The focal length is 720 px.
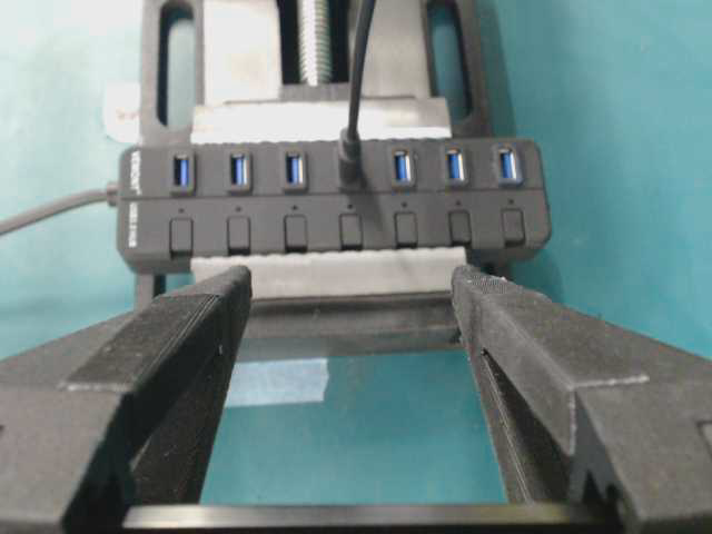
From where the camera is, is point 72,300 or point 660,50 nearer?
point 72,300

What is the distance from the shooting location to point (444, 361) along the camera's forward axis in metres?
0.316

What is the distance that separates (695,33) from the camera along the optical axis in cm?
37.6

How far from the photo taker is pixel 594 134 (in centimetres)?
35.5

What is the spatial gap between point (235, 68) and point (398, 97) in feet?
0.246

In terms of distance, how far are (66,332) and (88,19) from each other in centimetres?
15.6

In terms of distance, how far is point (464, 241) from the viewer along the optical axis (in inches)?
10.89

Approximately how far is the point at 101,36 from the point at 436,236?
20.0 cm

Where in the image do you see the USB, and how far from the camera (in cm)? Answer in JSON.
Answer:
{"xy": [348, 158], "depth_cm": 26.4}

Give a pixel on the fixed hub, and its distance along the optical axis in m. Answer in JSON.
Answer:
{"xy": [334, 227], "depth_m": 0.272}

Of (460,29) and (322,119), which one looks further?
(460,29)

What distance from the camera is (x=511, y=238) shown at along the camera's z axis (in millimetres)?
277

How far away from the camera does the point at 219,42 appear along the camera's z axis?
12.64 inches

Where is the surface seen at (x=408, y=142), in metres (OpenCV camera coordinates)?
(0.023, -0.052, 0.286)

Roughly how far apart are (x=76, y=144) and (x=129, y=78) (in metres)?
0.041

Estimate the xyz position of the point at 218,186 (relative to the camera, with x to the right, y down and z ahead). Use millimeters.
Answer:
(-50, -33, 273)

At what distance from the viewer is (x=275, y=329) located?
27.0 cm

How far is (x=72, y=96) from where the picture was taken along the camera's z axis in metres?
0.341

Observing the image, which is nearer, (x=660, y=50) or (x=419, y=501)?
(x=419, y=501)
